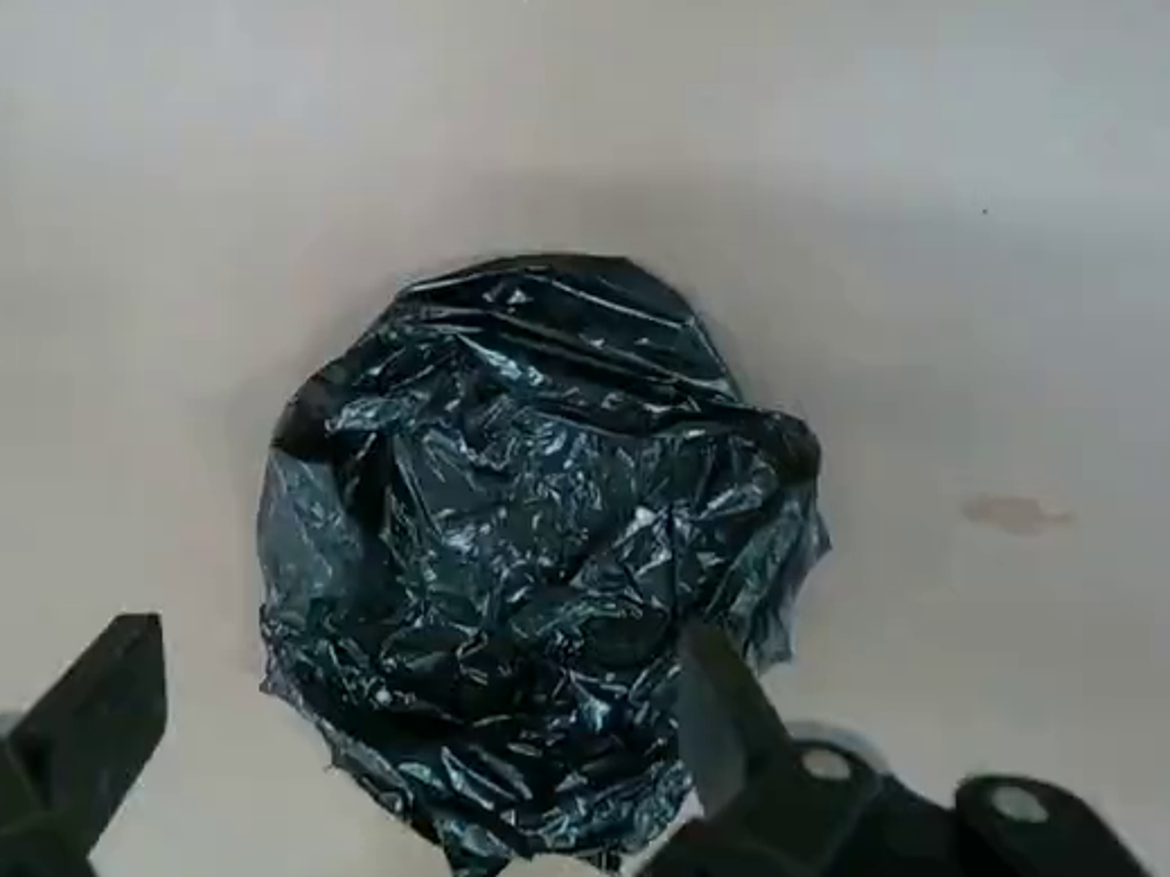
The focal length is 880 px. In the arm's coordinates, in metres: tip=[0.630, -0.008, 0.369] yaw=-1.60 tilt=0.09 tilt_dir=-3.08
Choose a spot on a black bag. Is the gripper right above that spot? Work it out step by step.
Black bag: pixel (530, 476)
Going straight down, the gripper lands at: (462, 311)
Error right in the picture ≈ 0.040 m
Error up in the picture ≈ -0.108 m
Picture right, in the arm's axes = (cos(yaw), sin(yaw)) = (cos(-1.60), sin(-1.60)) = (-0.029, -1.000)
Picture up, in the arm's axes = (-sin(yaw), cos(yaw)) = (1.000, -0.029)
Move = error right * picture right + error up * picture up = 0.040 * (-0.029, -1.000) + (-0.108) * (1.000, -0.029) = (-0.109, -0.037) m
New position = tip + move = (0.630, -0.008) + (-0.109, -0.037) = (0.521, -0.045) m
Distance to move = sqrt((-0.109)^2 + (-0.037)^2) = 0.115 m
Lined up (within 0.02 m)? 0.115 >= 0.02, so no
